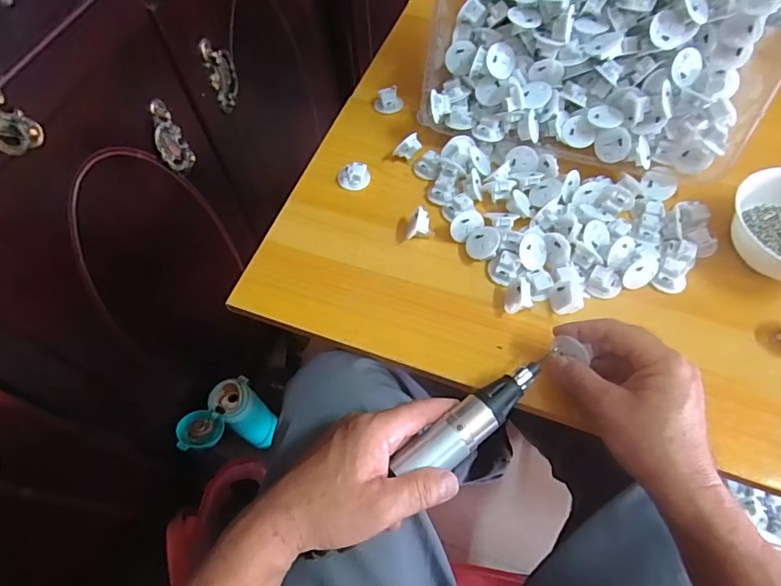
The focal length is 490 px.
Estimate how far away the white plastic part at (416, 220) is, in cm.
47.4
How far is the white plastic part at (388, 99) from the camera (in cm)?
56.8
